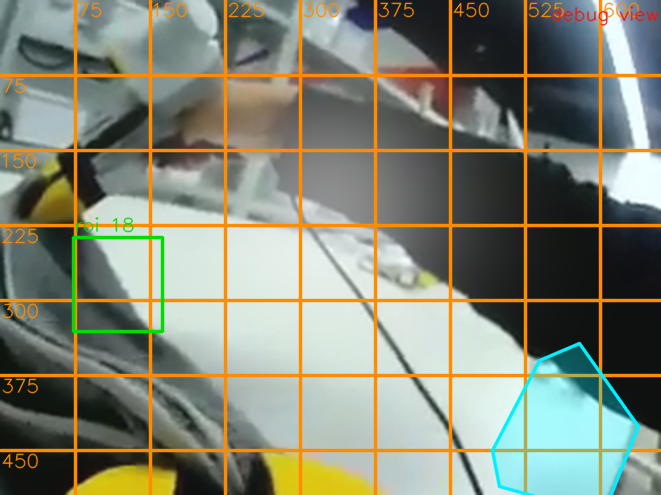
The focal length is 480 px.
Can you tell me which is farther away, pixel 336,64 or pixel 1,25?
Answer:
pixel 336,64
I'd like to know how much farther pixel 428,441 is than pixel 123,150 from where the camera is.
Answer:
3.0 inches
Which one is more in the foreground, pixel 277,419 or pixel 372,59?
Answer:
pixel 277,419
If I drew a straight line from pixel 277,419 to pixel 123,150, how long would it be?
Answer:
9.0 inches
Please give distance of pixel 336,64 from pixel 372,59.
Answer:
47.2 inches
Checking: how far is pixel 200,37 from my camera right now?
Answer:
11.1 inches
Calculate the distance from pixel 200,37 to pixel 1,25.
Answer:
101.2 inches
